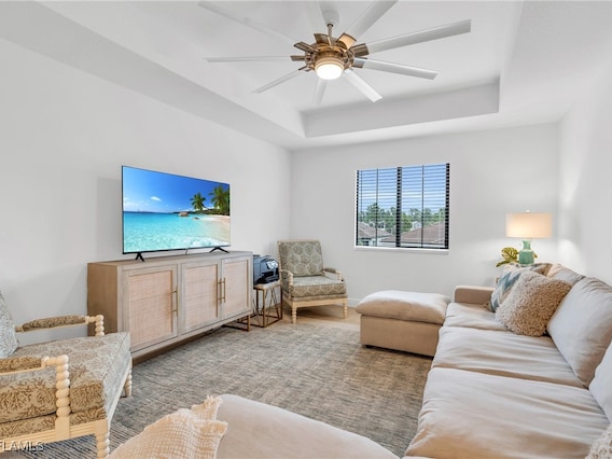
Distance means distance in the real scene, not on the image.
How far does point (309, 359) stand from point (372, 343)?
655 mm

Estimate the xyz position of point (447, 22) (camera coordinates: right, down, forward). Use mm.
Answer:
(1043, -1523, 2309)

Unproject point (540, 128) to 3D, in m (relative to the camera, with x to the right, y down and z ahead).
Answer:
(2.76, -1.19, 3.67)

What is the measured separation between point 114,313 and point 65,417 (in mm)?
933

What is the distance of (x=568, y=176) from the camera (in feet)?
10.5

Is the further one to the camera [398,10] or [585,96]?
[585,96]

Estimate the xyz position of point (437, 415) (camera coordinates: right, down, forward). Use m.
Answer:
(0.52, 0.73, 1.23)

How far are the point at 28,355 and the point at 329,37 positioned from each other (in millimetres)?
2599

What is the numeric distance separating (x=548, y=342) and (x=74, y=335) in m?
3.41

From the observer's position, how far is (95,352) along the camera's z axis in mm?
1905

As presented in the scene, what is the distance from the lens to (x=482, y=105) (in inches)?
132

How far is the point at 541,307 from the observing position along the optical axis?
82.7 inches

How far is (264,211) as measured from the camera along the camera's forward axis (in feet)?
15.4

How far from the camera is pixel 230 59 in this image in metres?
2.11

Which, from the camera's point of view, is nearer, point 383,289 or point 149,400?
point 149,400

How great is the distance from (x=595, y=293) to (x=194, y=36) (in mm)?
3253

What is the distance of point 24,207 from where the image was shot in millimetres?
2279

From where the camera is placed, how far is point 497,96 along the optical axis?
3286 millimetres

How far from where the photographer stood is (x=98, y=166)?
107 inches

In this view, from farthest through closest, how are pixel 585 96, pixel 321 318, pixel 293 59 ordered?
pixel 321 318 > pixel 585 96 > pixel 293 59

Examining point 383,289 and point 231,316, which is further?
point 383,289

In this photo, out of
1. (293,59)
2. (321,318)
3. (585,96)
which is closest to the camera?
(293,59)

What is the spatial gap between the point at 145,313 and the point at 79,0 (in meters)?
2.15
